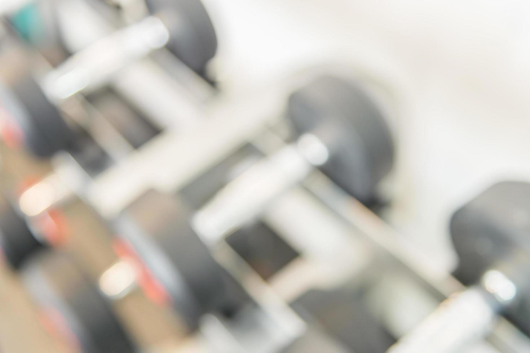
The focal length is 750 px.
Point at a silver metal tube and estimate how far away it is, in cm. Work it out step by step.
Location: (104, 58)
Edges: (45, 91), (163, 26)
Apparent span = √((163 - 45)² + (91 - 26)²) = 135 px
True span ≈ 13.7 cm
Depth = focal length × true span / apparent span = 750 × 13.7 / 135 = 76.1 cm
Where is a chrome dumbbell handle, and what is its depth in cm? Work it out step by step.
Location: (258, 188)
Edges: (198, 233), (321, 142)
Apparent span = √((321 - 198)² + (233 - 142)²) = 153 px
True span ≈ 12.8 cm
Depth = focal length × true span / apparent span = 750 × 12.8 / 153 = 62.7 cm
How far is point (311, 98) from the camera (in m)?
0.633
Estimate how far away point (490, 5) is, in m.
0.603
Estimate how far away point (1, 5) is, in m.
0.907
